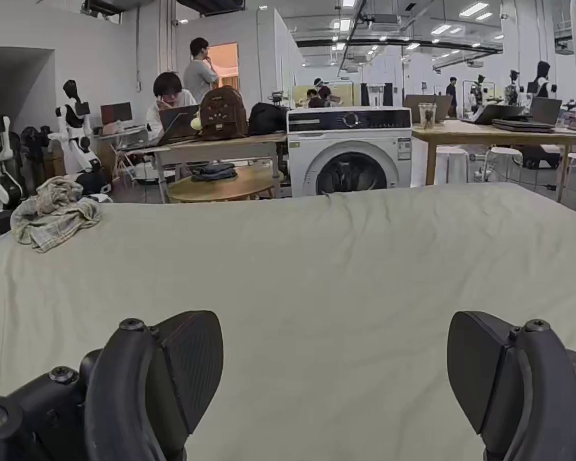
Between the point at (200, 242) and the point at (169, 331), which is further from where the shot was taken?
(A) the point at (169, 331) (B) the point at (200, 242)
(B) the point at (200, 242)
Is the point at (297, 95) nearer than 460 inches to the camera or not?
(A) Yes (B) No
(A) Yes
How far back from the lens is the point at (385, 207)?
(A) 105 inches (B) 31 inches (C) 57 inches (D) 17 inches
(B) 31 inches
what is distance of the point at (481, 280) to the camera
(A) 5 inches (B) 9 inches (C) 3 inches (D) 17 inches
(D) 17 inches
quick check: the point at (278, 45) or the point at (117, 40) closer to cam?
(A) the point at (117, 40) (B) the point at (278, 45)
(A) the point at (117, 40)
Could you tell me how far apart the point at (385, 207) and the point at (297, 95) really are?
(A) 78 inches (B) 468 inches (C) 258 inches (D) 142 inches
(C) 258 inches
